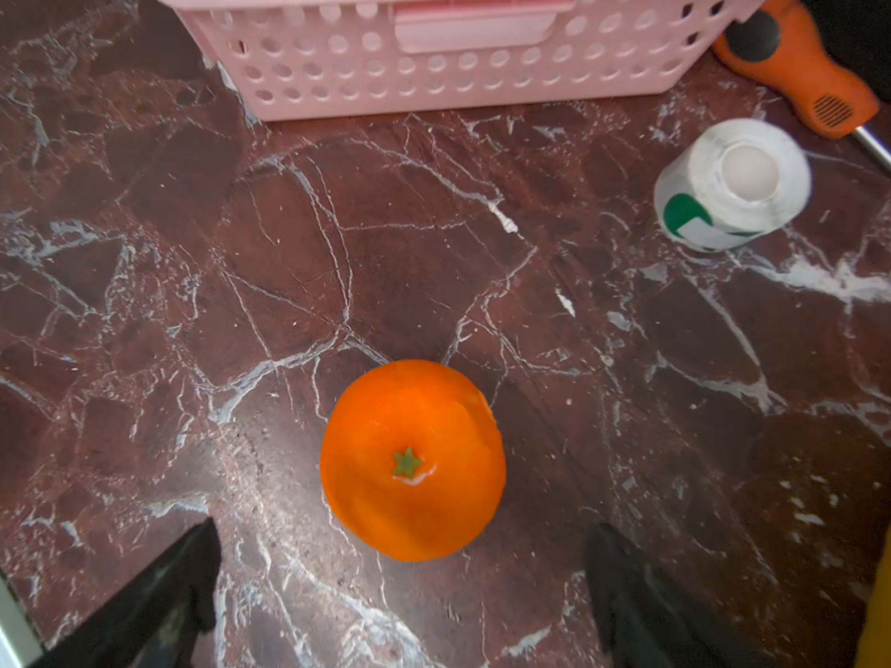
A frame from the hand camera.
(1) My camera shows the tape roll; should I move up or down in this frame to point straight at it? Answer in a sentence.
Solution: It's up.
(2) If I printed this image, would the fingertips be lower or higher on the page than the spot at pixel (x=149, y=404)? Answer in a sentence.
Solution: The fingertips are lower in the image.
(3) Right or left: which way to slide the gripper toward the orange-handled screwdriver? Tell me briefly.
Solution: Going by the photo, right.
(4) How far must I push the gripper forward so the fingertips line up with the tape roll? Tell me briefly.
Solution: About 13 cm.
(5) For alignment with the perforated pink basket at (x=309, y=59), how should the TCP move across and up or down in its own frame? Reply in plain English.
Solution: 4 cm to the left and 12 cm up, then it's aligned.
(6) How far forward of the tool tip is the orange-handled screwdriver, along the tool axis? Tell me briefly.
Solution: Around 17 cm forward.
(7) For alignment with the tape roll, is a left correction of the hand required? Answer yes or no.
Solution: No
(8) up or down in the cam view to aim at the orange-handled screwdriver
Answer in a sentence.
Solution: Move the hand up.
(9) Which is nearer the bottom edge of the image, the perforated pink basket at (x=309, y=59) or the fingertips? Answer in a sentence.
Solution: The fingertips are nearer the bottom of the image than the perforated pink basket at (x=309, y=59).
